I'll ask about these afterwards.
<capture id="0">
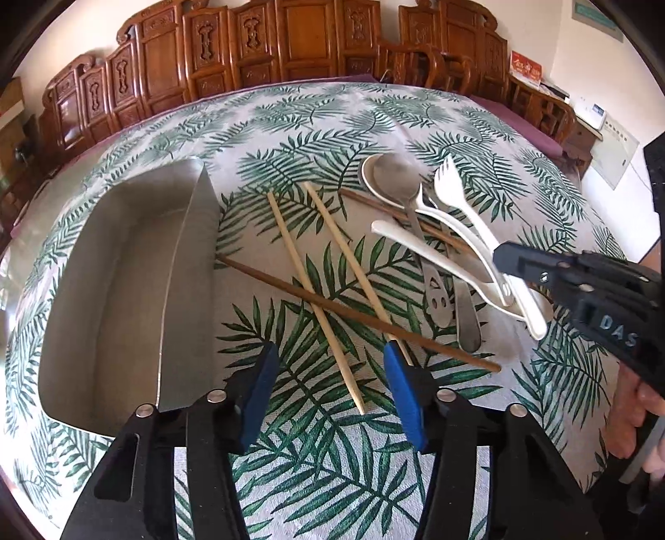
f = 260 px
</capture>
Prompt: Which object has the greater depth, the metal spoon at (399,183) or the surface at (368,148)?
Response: The surface at (368,148)

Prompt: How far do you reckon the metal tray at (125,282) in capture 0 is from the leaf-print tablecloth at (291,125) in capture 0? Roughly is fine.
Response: Roughly 30 centimeters

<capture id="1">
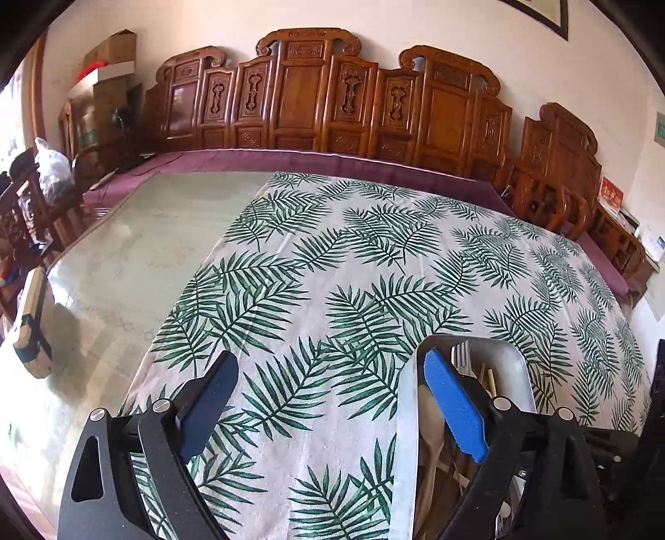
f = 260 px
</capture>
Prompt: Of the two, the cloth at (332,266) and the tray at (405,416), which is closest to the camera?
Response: The tray

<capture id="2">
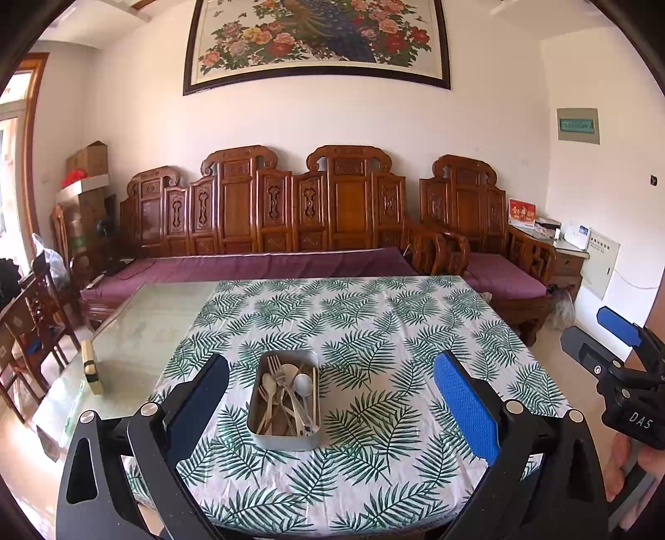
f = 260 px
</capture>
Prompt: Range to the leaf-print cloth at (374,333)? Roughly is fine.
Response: Roughly 66 centimeters

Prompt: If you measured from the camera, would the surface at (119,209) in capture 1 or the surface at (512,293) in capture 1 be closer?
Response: The surface at (512,293) in capture 1

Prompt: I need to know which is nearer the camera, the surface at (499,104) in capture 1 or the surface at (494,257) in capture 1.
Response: The surface at (494,257) in capture 1

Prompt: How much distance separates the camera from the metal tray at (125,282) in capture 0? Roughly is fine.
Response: Roughly 17 centimeters

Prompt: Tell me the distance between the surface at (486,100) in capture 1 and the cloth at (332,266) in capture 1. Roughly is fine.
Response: Roughly 125 centimeters

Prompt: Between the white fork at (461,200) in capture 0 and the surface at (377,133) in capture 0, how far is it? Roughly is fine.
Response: Roughly 22 centimeters

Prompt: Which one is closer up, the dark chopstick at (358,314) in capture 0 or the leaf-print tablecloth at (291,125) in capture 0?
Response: The dark chopstick

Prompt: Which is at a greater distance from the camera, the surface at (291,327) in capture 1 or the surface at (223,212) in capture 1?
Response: The surface at (223,212) in capture 1

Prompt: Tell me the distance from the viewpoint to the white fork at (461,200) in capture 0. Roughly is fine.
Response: Roughly 15 centimeters

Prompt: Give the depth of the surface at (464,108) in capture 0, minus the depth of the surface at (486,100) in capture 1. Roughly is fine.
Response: -39 centimeters

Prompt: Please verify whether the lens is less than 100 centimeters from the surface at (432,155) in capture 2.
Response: No

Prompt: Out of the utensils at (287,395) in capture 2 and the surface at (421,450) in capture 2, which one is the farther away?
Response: The utensils at (287,395) in capture 2

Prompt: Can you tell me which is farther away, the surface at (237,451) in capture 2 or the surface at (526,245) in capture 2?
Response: The surface at (526,245) in capture 2

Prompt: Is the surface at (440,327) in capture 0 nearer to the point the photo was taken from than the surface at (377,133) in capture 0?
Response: Yes

